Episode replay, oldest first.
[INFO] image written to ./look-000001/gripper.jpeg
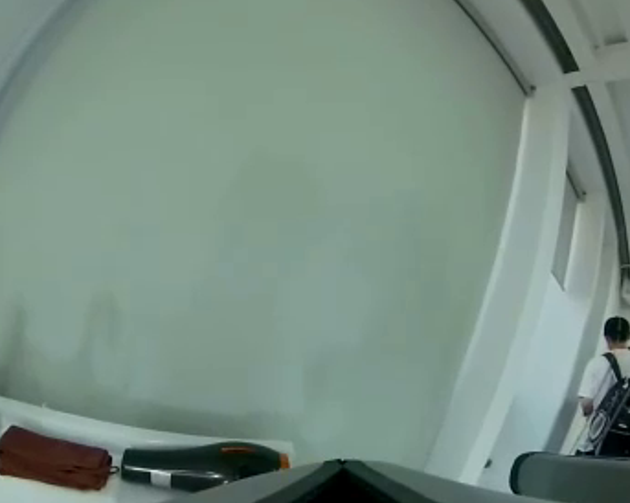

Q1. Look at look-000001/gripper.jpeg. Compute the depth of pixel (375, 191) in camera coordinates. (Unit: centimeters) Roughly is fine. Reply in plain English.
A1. Somewhere near 75 cm.

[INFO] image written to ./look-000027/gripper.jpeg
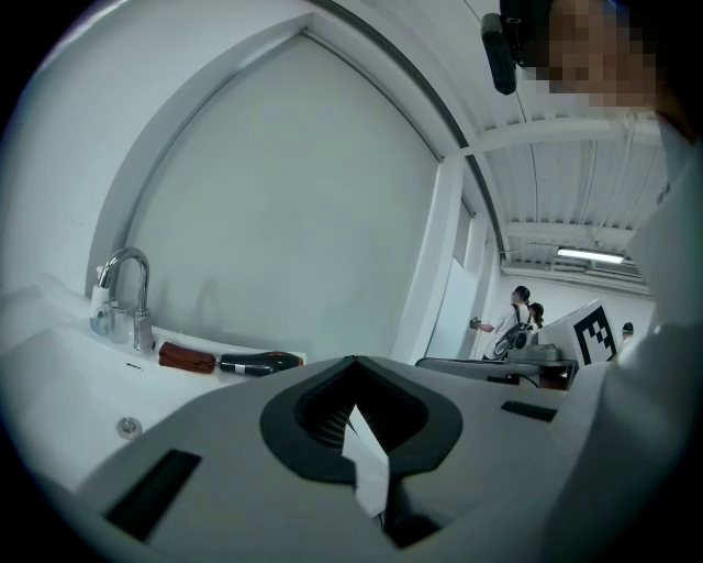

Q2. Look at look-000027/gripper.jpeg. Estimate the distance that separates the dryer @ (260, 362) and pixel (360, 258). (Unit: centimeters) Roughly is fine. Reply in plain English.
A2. Best guess: 67 cm.

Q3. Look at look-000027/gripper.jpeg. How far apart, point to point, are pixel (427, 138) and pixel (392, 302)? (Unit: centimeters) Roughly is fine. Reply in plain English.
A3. Just about 152 cm.

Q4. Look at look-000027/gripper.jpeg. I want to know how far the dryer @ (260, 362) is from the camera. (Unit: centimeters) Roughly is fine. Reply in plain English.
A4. 41 cm from the camera.

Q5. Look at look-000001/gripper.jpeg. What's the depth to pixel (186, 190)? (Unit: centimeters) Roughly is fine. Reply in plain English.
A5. It's about 54 cm away.

